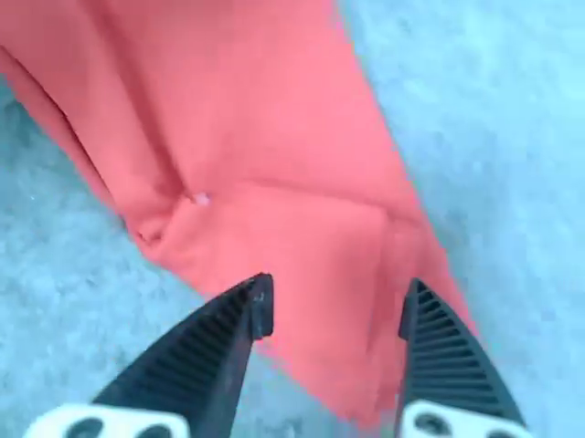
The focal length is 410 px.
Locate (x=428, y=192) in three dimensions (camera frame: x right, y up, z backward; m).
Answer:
(0.072, 0.015, -0.235)

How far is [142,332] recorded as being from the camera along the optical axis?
0.22 meters

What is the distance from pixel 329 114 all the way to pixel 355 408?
6.99 inches

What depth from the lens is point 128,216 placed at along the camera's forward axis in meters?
0.20

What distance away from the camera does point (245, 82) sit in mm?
200

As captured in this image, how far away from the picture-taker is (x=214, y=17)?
190mm

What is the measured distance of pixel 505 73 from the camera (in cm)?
22.8

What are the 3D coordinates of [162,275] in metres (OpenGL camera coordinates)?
(-0.072, -0.029, -0.213)

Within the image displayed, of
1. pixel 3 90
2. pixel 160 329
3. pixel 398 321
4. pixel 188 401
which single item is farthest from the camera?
pixel 398 321

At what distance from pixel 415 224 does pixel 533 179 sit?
3.09 inches

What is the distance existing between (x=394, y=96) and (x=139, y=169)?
0.13 meters

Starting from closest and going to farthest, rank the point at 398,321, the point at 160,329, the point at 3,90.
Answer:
the point at 3,90 < the point at 160,329 < the point at 398,321

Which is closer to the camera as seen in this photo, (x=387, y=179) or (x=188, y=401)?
(x=188, y=401)

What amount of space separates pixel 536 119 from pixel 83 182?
0.24 meters

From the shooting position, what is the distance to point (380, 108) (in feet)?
0.71

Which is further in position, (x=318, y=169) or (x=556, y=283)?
(x=556, y=283)

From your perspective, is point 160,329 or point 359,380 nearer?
point 160,329

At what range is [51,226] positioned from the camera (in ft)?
0.65

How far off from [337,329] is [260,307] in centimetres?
13.2

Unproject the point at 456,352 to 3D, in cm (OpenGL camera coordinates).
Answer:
(3.5, -3.0, -9.4)

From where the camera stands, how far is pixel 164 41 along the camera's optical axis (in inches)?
7.41

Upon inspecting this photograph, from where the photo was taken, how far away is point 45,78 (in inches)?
6.79

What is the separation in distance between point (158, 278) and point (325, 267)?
89mm
